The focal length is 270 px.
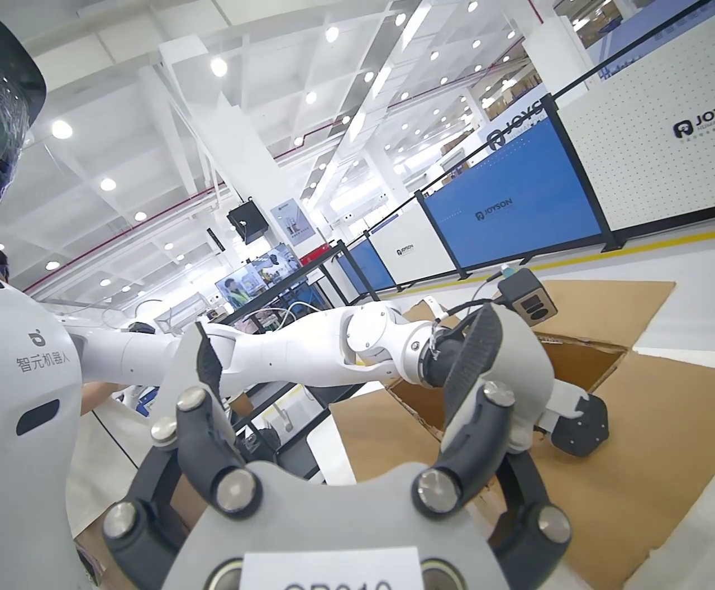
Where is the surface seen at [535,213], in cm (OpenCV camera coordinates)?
(162.6, -71.0, 229.0)

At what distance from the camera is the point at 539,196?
218.1cm

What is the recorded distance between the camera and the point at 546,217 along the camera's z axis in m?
2.239

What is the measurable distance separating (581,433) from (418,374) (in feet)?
0.521

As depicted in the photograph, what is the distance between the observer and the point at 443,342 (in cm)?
29.9

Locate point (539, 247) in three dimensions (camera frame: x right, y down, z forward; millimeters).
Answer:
(1748, -434, 2430)

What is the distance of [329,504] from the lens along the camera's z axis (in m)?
0.058

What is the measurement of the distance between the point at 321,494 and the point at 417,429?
0.375m

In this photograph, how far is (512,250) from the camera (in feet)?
8.695

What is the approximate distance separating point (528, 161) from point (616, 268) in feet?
3.484

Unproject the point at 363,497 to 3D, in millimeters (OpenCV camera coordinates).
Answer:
(3, 44, 59)

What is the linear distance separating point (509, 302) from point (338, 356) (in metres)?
0.215

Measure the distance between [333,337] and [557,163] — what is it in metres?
2.481

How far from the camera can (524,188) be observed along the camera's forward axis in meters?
2.243

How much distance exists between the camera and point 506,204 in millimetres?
2440

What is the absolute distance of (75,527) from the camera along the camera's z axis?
583mm

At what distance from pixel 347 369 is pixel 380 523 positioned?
1.029 feet

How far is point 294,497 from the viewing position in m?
0.060
